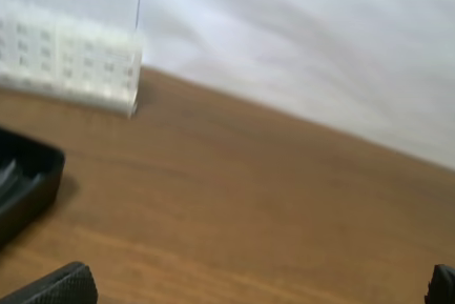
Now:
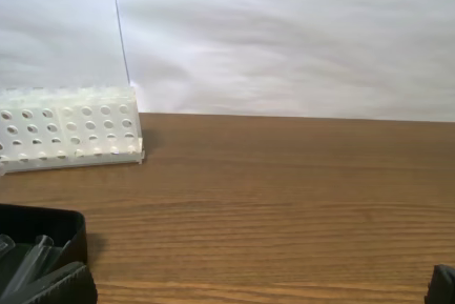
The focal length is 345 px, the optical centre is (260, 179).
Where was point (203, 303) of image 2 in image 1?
[169, 275]
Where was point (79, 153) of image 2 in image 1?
[67, 86]
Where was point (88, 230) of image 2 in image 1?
[64, 173]
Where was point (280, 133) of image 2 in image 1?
[274, 126]
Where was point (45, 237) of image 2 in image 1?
[14, 164]
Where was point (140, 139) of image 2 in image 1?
[135, 92]
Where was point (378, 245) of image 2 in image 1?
[347, 260]
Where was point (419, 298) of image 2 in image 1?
out of view
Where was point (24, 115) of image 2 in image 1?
[18, 28]
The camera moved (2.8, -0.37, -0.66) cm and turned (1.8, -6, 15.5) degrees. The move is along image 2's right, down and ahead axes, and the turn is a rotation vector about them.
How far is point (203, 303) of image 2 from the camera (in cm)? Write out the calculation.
In image 1: (169, 275)
Lens distortion: small
With the camera's turn undone = (169, 275) rotated by (-1.8, 6, -15.5) degrees = (236, 301)
Shift in x = 236 - 203 = 33 px
Pixels from centre = 236 - 260 = -24 px
Depth = (focal length · move right - pixels from centre · move ahead) / shift = (345 · 2.8 - (-24) · (-0.66)) / 33 = (966 - 15.84) / 33 = 950.16 / 33 = 28.8 cm
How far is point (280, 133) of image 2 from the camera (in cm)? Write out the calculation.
In image 1: (274, 126)
Lens distortion: small
With the camera's turn undone = (274, 126) rotated by (-1.8, 6, -15.5) degrees = (297, 130)
Shift in x = 297 - 280 = 17 px
Pixels from centre = 297 - 260 = 37 px
Depth = (focal length · move right - pixels from centre · move ahead) / shift = (345 · 2.8 - 37 · (-0.66)) / 17 = (966 - (-24.42)) / 17 = 990.42 / 17 = 58.3 cm
